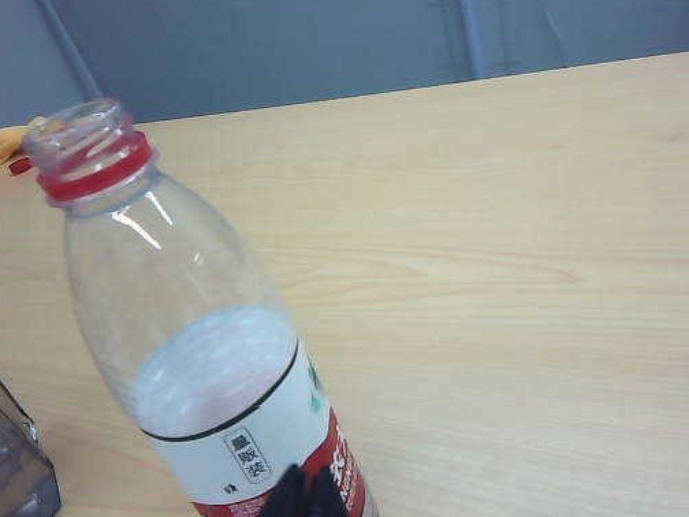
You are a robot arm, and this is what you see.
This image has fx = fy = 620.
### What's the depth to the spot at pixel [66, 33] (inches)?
I'd estimate 97.2 in.

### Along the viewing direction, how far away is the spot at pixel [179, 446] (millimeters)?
Somewhere near 208 mm.

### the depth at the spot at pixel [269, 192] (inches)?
25.7 in from the camera.

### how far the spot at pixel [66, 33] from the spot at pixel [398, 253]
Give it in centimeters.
Around 244.1 cm, point to point.

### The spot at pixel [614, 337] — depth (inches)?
13.8 in, roughly.

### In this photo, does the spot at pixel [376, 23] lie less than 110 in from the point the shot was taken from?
Yep

